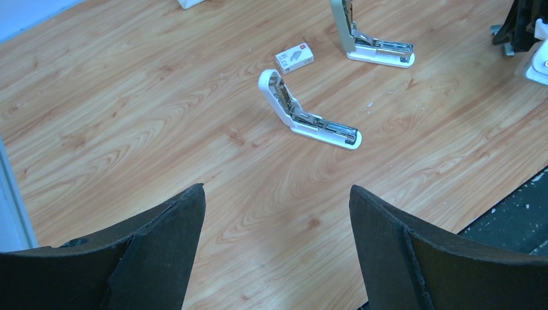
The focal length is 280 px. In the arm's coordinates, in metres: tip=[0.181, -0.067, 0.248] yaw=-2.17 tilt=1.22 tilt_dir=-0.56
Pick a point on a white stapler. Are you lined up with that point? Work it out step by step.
White stapler: pixel (307, 124)
Spot straight below the gripper: (294, 228)
Gap right in the picture: about 0.019 m
Gap up in the picture: about 0.140 m
Picture right, in the arm's axes = (cos(yaw), sin(yaw)) = (cos(-2.17), sin(-2.17)) = (-0.564, -0.826)
Picture up, in the arm's axes = (-sin(yaw), cos(yaw)) = (0.826, -0.564)
Move = gap right * picture right + gap up * picture up = 0.019 * (-0.564, -0.826) + 0.140 * (0.826, -0.564) = (0.105, -0.095) m
Target = tip + move = (0.181, -0.067) + (0.105, -0.095) = (0.286, -0.162) m
Length of the move = sqrt(0.105^2 + (-0.095)^2) = 0.142 m
Lined up (within 0.02 m)? 0.142 >= 0.02, so no
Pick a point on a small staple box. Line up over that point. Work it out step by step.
Small staple box: pixel (293, 58)
Spot straight below the gripper: (294, 228)
Gap right in the picture: about 0.001 m
Gap up in the picture: about 0.260 m
Picture right, in the arm's axes = (cos(yaw), sin(yaw)) = (cos(-2.17), sin(-2.17)) = (-0.564, -0.826)
Picture up, in the arm's axes = (-sin(yaw), cos(yaw)) = (0.826, -0.564)
Move = gap right * picture right + gap up * picture up = 0.001 * (-0.564, -0.826) + 0.260 * (0.826, -0.564) = (0.214, -0.147) m
Target = tip + move = (0.181, -0.067) + (0.214, -0.147) = (0.395, -0.214) m
Length of the move = sqrt(0.214^2 + (-0.147)^2) = 0.260 m
Lined up already (within 0.02 m)? 0.260 >= 0.02, so no
